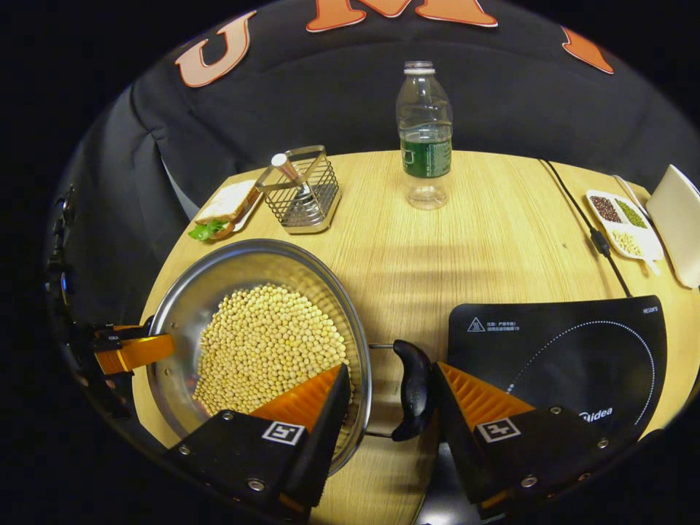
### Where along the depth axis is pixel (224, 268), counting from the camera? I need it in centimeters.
22.6 centimeters

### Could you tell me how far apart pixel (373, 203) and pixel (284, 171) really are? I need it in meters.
0.166 meters

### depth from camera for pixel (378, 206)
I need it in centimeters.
33.3 centimeters

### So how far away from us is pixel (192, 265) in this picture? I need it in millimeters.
215 millimeters

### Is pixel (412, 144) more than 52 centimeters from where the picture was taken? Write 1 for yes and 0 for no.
0

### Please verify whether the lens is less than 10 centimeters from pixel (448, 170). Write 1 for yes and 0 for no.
0

